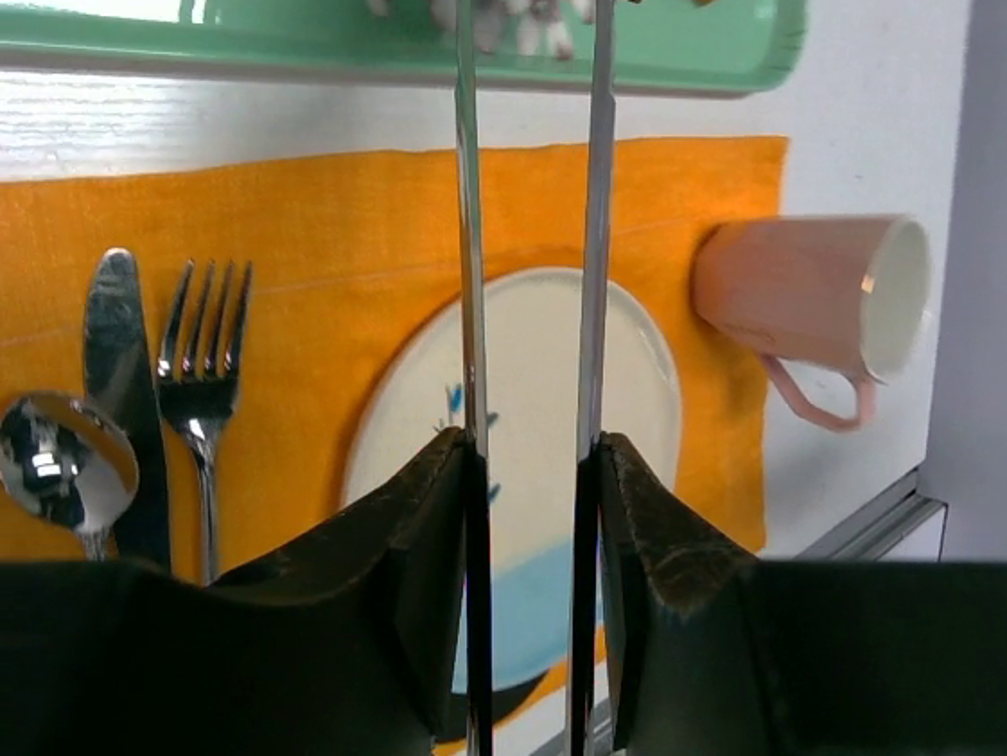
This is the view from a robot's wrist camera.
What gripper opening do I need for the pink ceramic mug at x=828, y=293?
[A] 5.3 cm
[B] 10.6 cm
[B]
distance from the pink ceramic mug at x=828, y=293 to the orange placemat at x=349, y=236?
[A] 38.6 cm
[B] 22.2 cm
[B]
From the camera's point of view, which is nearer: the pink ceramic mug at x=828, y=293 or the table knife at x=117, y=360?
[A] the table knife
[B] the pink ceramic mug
[A]
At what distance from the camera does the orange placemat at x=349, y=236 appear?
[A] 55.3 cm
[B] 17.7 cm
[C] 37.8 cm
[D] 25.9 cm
[D]
